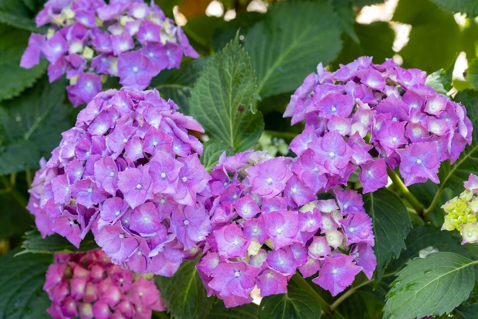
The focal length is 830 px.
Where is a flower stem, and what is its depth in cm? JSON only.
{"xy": [354, 290], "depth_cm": 77.8}
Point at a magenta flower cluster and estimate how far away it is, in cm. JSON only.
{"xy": [374, 125], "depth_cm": 65.9}
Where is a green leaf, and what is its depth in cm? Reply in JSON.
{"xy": [228, 99], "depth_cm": 78.4}
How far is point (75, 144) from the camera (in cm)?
66.5
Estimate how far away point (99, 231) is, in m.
0.63
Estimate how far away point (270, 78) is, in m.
0.94
